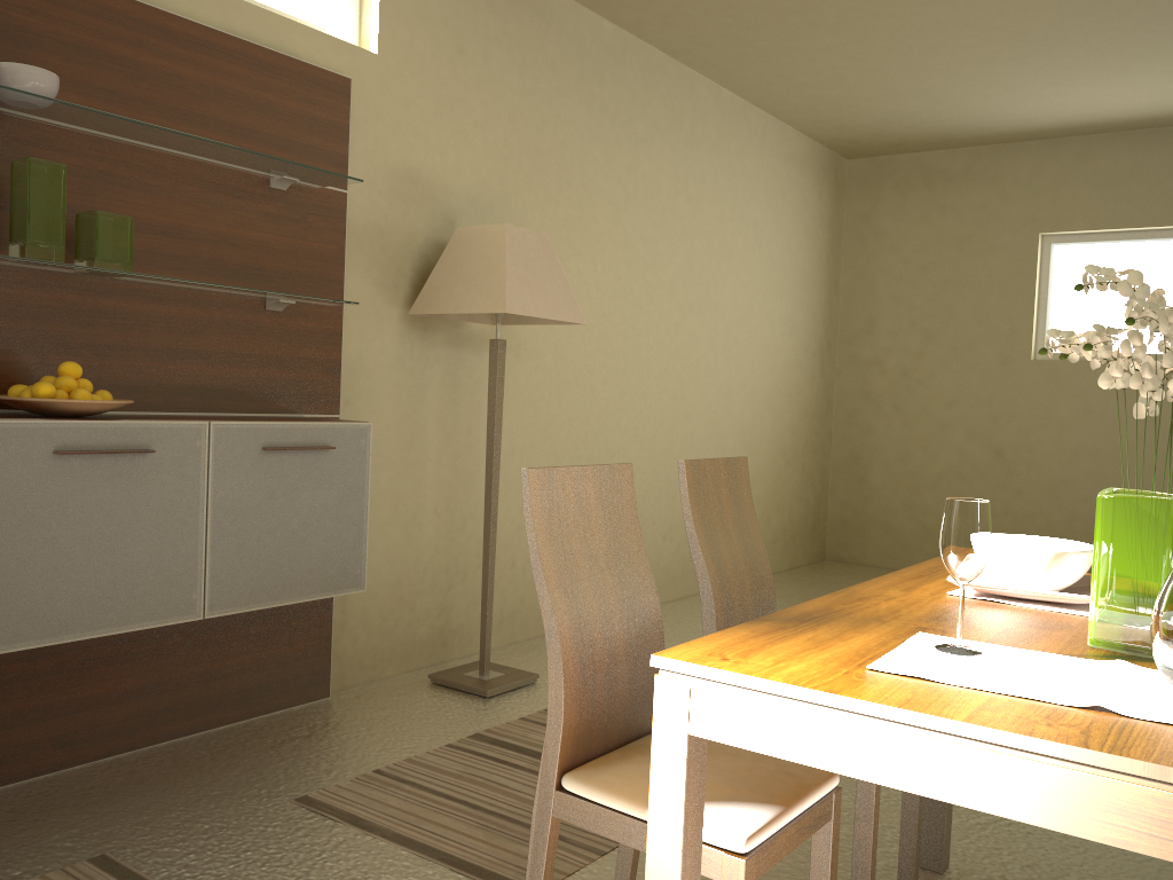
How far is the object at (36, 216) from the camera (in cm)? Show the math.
Endpoints: (38, 158), (35, 258)
Real size ~ 26.1 cm
Size in the image = sqrt((38 - 35)**2 + (258 - 158)**2) = 100 px
Focal length ~ 1020 px
Distance from the camera = focal length * real size / size in the image = 1020 * 26.1 / 100 = 266.2 cm
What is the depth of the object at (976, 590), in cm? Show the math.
Endpoints: (949, 591), (1089, 591)
Real size ~ 28.2 cm
Size in the image = 1089 - 949 = 140 px
Distance from the camera = focal length * real size / size in the image = 1020 * 28.2 / 140 = 205.5 cm
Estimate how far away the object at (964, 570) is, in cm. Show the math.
Endpoints: (966, 498), (959, 655)
Real size ~ 23.9 cm
Size in the image = sqrt((966 - 959)**2 + (655 - 498)**2) = 157 px
Distance from the camera = focal length * real size / size in the image = 1020 * 23.9 / 157 = 155.3 cm
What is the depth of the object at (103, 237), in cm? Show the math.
Endpoints: (104, 211), (104, 268)
Real size ~ 15.8 cm
Size in the image = 268 - 211 = 57 px
Distance from the camera = focal length * real size / size in the image = 1020 * 15.8 / 57 = 282.7 cm
